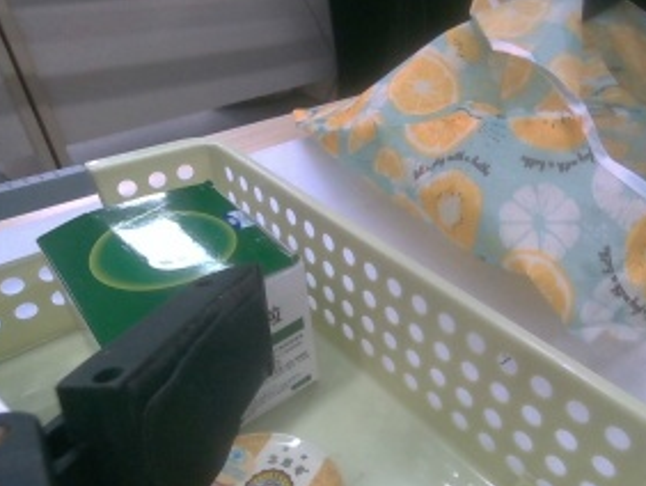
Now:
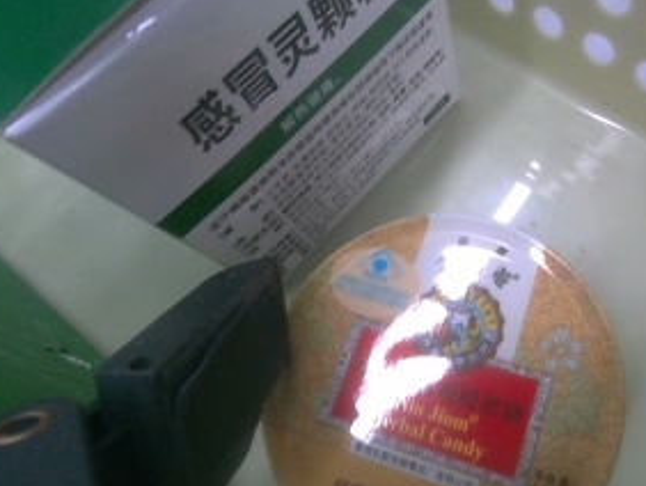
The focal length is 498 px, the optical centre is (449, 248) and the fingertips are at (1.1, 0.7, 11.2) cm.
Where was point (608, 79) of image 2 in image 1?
[393, 379]
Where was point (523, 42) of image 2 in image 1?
[358, 355]
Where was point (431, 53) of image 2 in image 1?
[300, 353]
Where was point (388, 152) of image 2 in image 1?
[265, 402]
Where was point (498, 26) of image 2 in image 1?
[347, 344]
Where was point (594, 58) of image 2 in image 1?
[387, 368]
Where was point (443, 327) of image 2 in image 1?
out of view
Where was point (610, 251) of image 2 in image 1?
[379, 477]
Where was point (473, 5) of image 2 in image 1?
[336, 332]
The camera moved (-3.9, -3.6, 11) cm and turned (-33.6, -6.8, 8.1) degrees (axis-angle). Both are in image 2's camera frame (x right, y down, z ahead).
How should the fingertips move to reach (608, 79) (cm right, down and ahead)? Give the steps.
Match in image 1: (393, 379)
Lens distortion: small
Without the rotation = (393, 379) rotated by (33.6, 6.8, -8.1) degrees = (451, 81)
Parallax in x = 451 - 608 = -157 px
Pixels from centre = 451 - 449 = 2 px
Depth = (focal length * move right - pixels from centre * move ahead) / parallax = (498 * (-3.9) - 2 * 11) / (-157) = (-1942.2 - 22) / (-157) = -1964.2 / (-157) = 12.5 cm
Right of the camera = (x - centre x) * depth / focal length = (608 - 449) * 12.5 / 498 = 4.0 cm
Down from the camera = (y - centre y) * depth / focal length = (79 - 248) * 12.5 / 498 = -4.2 cm
From the fingertips = (right, down, depth) - fingertips = (4.0, -4.2, 12.5) - (1.1, 0.7, 11.2) = (2.9, -4.9, 1.3) cm
Would the fingertips close on that exact spot? no
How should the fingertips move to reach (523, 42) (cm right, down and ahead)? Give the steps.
Match in image 1: (358, 355)
Lens distortion: small
Without the rotation = (358, 355) rotated by (33.6, 6.8, -8.1) degrees = (412, 62)
Parallax in x = 412 - 523 = -111 px
Pixels from centre = 412 - 449 = -37 px
Depth = (focal length * move right - pixels from centre * move ahead) / parallax = (498 * (-3.9) - (-37) * 11) / (-111) = (-1942.2 - (-407)) / (-111) = -1535.2 / (-111) = 13.8 cm
Right of the camera = (x - centre x) * depth / focal length = (523 - 449) * 13.8 / 498 = 2.1 cm
Down from the camera = (y - centre y) * depth / focal length = (42 - 248) * 13.8 / 498 = -5.7 cm
From the fingertips = (right, down, depth) - fingertips = (2.1, -5.7, 13.8) - (1.1, 0.7, 11.2) = (1.0, -6.4, 2.6) cm
Would the fingertips close on that exact spot? no
